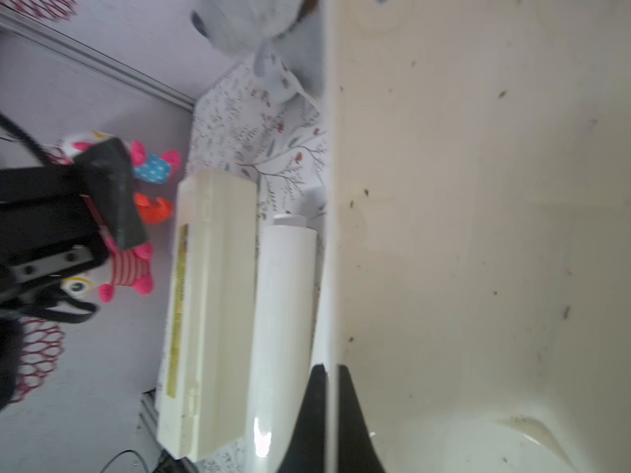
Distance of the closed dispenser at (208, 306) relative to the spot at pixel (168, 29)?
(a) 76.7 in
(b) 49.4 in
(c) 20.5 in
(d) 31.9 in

c

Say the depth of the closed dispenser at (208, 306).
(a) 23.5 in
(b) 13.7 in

b

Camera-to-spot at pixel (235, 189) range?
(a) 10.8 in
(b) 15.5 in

b

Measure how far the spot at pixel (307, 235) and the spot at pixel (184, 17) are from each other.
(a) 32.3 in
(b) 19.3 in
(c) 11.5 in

b

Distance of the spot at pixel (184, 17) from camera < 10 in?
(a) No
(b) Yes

a

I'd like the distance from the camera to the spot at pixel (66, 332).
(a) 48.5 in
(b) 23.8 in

b

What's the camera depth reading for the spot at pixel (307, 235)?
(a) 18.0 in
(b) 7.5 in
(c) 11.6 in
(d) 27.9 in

c

